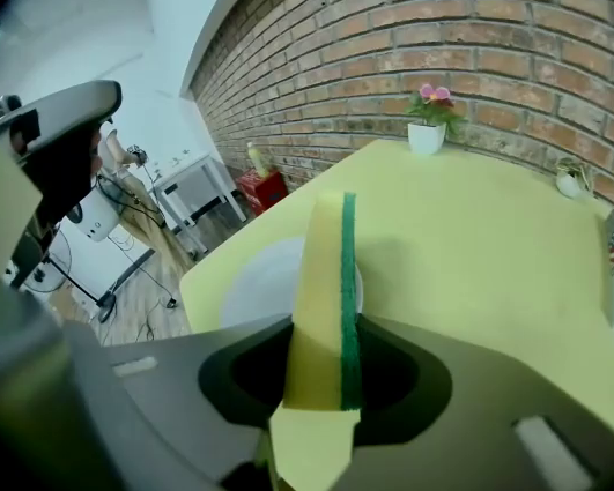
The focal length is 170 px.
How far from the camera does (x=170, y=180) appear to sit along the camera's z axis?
1.168 meters

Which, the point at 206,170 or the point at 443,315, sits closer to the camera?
the point at 443,315

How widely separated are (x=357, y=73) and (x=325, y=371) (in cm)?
61.0

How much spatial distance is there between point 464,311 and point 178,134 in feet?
8.101

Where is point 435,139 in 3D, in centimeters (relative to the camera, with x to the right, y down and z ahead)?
(26.6, -22.3, 26.9)

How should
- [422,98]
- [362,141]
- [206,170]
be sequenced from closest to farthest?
[422,98], [362,141], [206,170]

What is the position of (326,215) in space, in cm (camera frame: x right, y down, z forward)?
(1.4, -2.1, 12.1)

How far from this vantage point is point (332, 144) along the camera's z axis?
597 mm

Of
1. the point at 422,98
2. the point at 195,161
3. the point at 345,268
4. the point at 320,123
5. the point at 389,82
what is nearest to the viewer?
the point at 345,268

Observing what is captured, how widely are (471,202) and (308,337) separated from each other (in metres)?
0.282

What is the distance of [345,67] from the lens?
34.9cm

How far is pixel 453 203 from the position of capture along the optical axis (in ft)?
0.645

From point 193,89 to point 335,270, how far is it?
229.2 centimetres

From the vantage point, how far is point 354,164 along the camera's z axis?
1.163 ft

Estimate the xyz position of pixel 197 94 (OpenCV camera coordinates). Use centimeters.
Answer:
(-115.1, -145.5, 124.9)

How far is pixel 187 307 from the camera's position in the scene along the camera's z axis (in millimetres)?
214

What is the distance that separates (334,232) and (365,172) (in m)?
0.262

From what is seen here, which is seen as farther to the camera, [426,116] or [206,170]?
[206,170]

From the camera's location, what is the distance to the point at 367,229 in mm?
217

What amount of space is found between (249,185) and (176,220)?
2.701 feet

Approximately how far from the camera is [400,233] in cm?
19.5

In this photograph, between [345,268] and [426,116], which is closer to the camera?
[345,268]

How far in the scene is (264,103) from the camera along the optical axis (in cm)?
70.6
